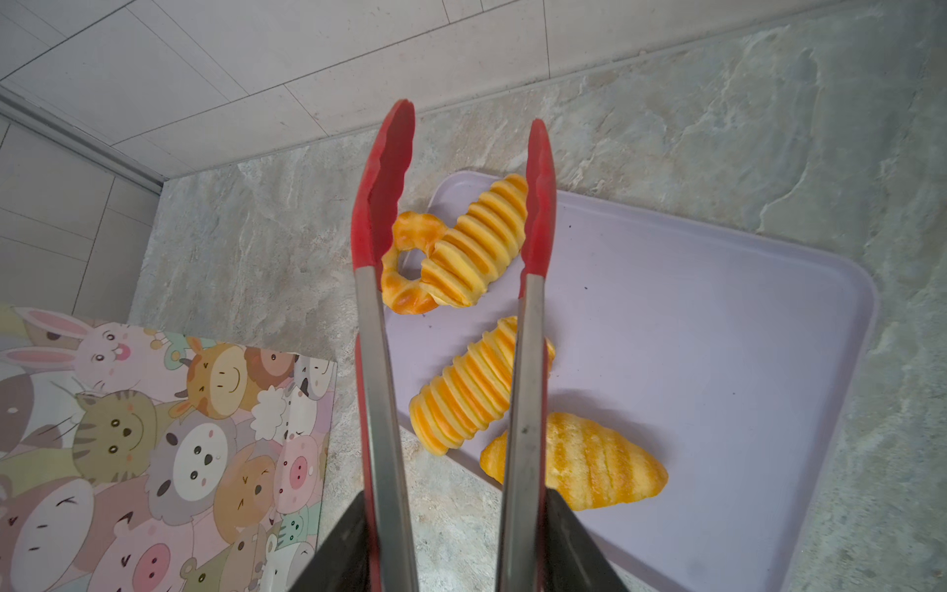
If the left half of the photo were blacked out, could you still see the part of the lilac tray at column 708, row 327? yes
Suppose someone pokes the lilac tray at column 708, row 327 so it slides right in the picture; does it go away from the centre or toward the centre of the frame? away from the centre
